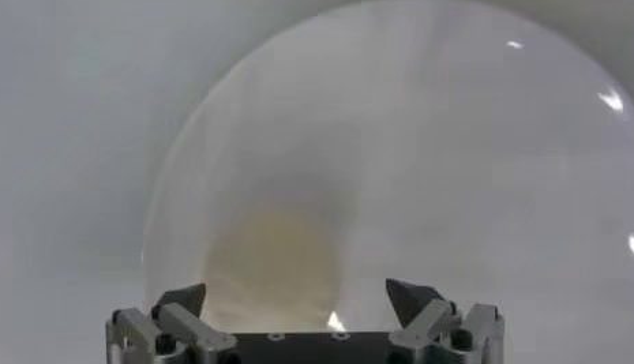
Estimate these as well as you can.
Estimate depth: the spot at (21,330). Tell me briefly.
About 262 mm.
Does the gap between the lens and the spot at (254,231) exceed 500 mm? (Y/N)
N
Tell me how far into the scene the spot at (41,236) sits, measured from the camera. Tell me briefly.
About 261 mm from the camera.
Give the depth of the spot at (518,0) relative to the camera. Tell me briefly.
Estimated at 281 mm.
